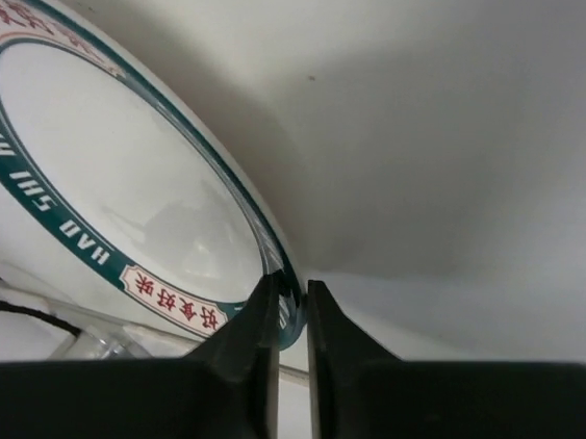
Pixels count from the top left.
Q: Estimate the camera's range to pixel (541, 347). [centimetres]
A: It's 12.2 centimetres away.
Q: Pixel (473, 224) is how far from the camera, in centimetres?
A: Around 10.2 centimetres.
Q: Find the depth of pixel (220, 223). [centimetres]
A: I'd say 16.0 centimetres.
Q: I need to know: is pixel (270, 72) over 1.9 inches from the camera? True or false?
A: true
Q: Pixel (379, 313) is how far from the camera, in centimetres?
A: Roughly 15.2 centimetres from the viewpoint.
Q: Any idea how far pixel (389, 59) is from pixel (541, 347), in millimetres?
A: Somewhere around 99 millimetres.
